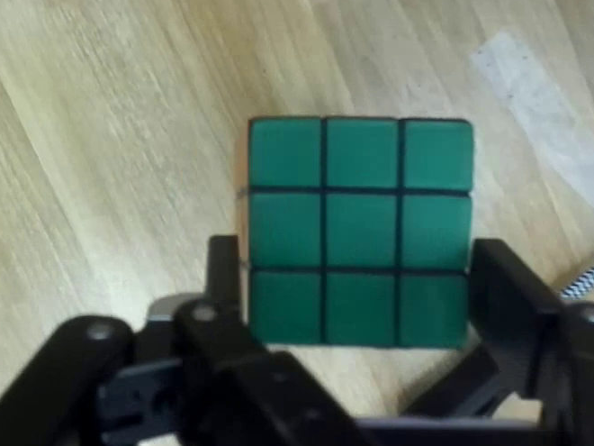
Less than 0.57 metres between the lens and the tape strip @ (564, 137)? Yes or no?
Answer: Yes.
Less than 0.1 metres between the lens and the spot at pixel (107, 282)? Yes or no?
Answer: No.
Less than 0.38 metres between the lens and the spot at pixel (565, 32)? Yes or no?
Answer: Yes.
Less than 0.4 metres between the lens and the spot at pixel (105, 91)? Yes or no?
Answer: Yes.
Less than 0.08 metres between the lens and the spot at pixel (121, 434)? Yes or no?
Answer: No.
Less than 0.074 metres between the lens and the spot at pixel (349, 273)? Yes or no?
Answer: No.
